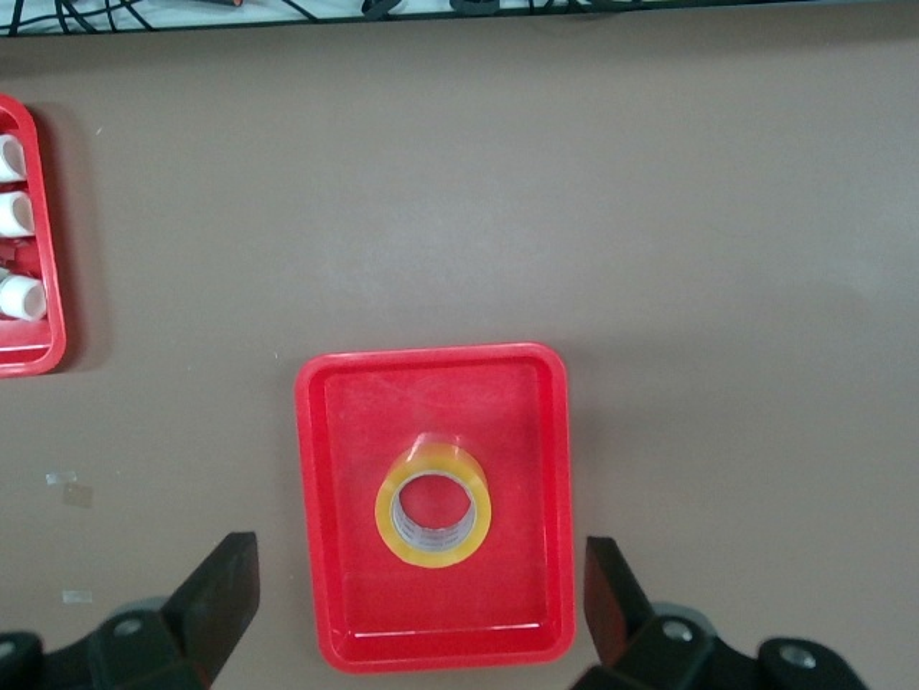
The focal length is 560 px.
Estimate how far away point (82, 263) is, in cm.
55.7
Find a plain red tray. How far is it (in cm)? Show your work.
Position in the image: (332, 505)
Opposite edges: (306, 516), (570, 500)
Span in the image = sqrt((570 - 306)^2 + (516 - 500)^2) = 264 px
True span: about 26.3 cm
Distance from the camera = focal length * true span / span in the image = 560 * 26.3 / 264 = 55.8 cm
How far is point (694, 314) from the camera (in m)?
0.563
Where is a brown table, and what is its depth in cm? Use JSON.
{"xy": [689, 214], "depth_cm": 55.3}
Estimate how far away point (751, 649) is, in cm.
59.8
